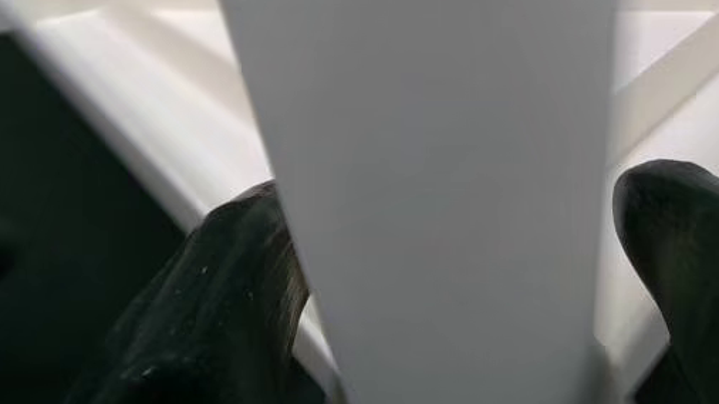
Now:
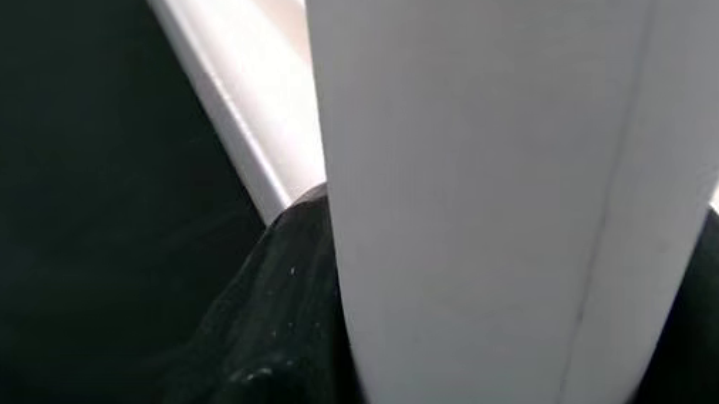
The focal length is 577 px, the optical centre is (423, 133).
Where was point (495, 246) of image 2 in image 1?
[341, 246]
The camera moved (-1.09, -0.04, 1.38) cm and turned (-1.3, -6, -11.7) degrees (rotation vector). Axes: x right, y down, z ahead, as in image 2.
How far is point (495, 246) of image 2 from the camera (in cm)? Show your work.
Match in image 1: (341, 246)
Lens distortion: small
With the camera's turn undone = (341, 246) rotated by (1.3, 6, 11.7) degrees = (382, 219)
Shift in x = 382 − 495 = -113 px
Pixels from centre = 382 − 423 = -41 px
Depth = (focal length × move right − pixels from centre × move ahead) ÷ shift = (577 × (-1.09) − (-41) × 1.38) ÷ (-113) = (-628.93 − (-56.58)) ÷ (-113) = -572.35 ÷ (-113) = 5.1 cm
